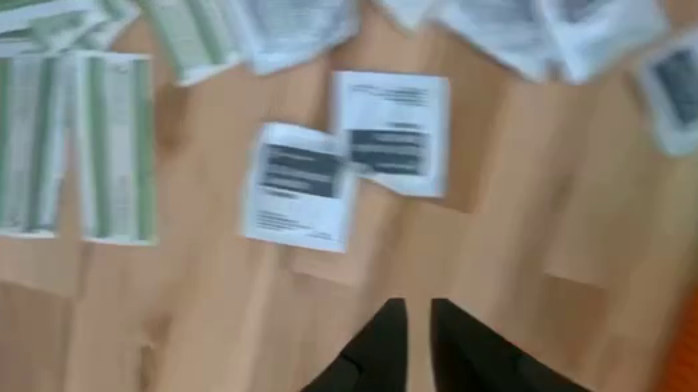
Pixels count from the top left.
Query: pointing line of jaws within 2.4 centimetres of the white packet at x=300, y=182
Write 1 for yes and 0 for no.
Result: 0
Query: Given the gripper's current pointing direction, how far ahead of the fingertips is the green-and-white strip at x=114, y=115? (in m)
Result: roughly 0.112 metres
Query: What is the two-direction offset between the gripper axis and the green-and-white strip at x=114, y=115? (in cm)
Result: left by 13.5 centimetres, up by 4.0 centimetres
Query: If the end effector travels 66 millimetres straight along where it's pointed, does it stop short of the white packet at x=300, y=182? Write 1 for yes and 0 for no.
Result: 1
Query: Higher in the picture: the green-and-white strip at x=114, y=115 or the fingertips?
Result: the green-and-white strip at x=114, y=115
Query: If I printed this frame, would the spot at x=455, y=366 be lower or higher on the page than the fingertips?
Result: lower
